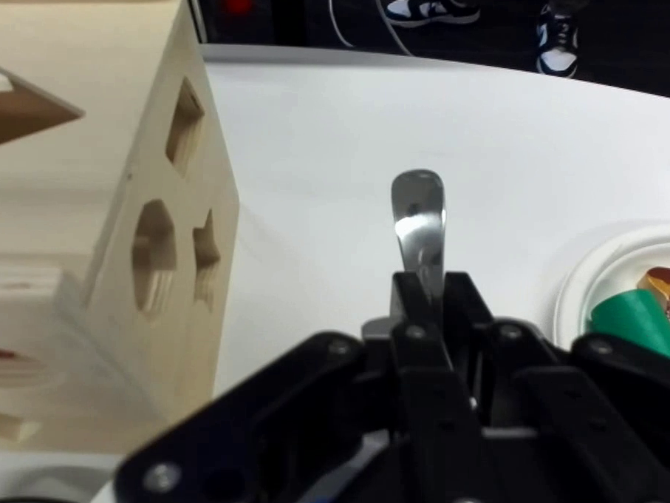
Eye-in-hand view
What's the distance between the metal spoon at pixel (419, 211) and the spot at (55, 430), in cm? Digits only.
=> 16
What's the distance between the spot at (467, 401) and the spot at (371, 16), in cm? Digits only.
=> 180
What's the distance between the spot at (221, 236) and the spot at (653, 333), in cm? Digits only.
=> 20
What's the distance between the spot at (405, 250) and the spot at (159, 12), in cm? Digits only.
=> 12
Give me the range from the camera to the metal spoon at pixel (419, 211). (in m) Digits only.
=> 0.19
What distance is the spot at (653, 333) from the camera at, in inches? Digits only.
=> 9
